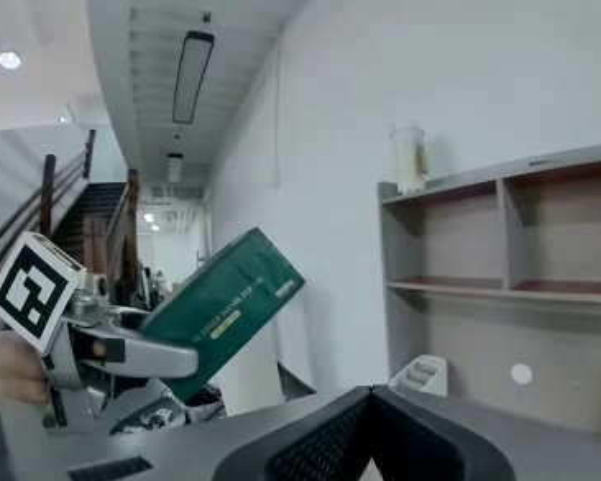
The camera sees the shelf located at (x=595, y=289) at a depth of 20.6 cm.
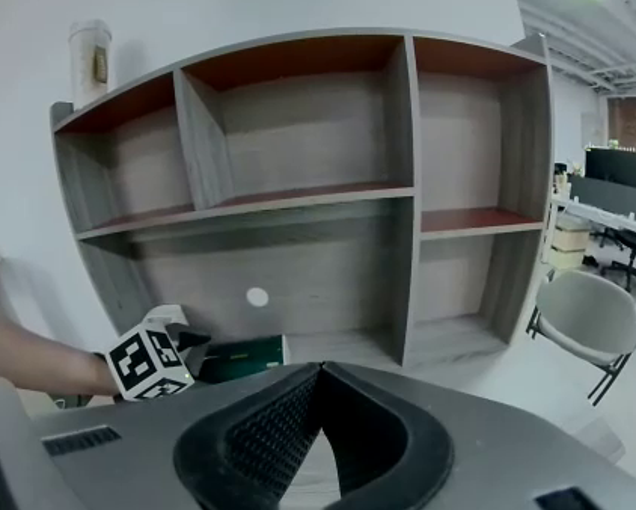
The camera sees the shelf located at (x=407, y=163) at a depth of 29.4 cm.
